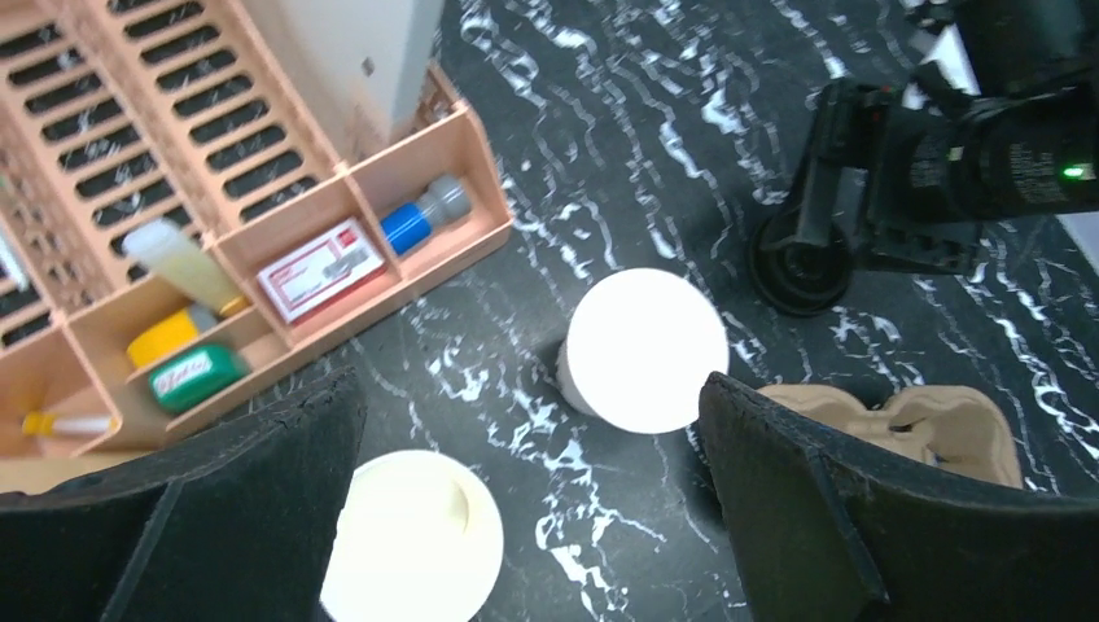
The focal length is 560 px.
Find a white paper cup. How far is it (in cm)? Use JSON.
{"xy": [647, 344], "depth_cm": 29.3}
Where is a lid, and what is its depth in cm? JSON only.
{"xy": [417, 547], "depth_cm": 26.3}
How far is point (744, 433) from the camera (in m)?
0.118
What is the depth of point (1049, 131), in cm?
24.5
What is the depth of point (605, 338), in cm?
29.0
